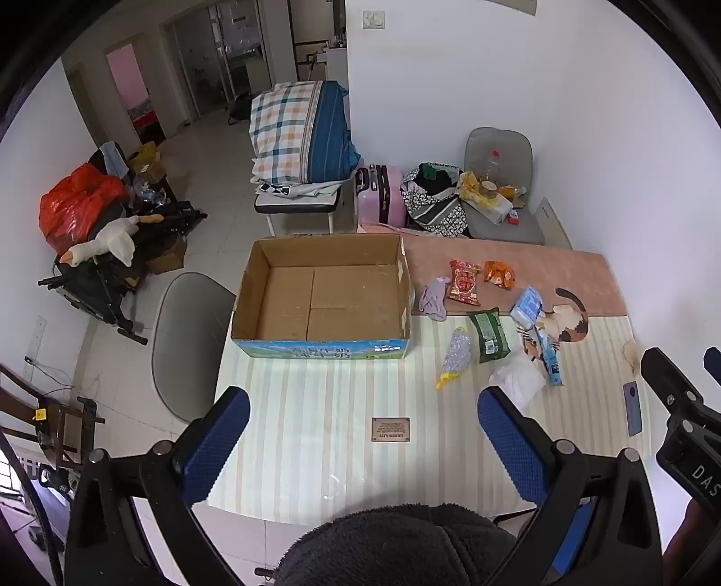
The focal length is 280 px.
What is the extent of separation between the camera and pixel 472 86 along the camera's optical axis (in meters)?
0.879

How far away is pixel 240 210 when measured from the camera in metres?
1.905

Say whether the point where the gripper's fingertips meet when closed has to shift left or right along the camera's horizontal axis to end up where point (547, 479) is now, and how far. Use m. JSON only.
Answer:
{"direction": "right", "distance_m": 0.057}

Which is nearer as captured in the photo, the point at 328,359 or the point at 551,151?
the point at 328,359

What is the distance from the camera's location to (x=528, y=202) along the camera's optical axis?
126.0cm

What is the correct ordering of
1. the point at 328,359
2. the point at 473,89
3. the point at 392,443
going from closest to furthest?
the point at 392,443, the point at 328,359, the point at 473,89

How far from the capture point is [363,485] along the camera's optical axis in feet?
1.473

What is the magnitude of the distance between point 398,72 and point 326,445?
1.360m

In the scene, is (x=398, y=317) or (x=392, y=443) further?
(x=398, y=317)

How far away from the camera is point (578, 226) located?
87.1cm

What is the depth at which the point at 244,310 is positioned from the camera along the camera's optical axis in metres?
0.546

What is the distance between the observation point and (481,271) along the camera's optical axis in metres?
0.680

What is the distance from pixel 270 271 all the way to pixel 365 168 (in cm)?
88.5

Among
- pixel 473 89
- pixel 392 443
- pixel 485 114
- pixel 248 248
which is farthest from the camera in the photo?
pixel 248 248

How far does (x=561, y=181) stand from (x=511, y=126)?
0.368m

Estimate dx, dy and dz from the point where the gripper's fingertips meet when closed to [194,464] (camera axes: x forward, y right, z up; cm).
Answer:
(-6.5, -5.3, -1.6)

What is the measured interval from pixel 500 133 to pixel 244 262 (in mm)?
1659

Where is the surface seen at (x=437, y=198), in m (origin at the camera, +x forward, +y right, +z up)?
(1.244, 0.366, 0.522)

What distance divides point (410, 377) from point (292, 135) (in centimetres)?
118.6

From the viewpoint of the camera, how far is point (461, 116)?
1031 millimetres

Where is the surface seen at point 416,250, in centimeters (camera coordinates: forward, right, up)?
(71.3, 14.3, 14.6)

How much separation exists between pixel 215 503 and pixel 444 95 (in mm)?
1621

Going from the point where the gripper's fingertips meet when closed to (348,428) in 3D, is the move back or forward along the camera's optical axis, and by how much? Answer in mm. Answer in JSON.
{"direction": "forward", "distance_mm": 374}

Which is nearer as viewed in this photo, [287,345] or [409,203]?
[287,345]

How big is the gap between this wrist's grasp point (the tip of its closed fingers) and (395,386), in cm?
44.0

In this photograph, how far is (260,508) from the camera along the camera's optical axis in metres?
0.416

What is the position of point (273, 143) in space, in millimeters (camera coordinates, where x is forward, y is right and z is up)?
(1126, -434, 789)
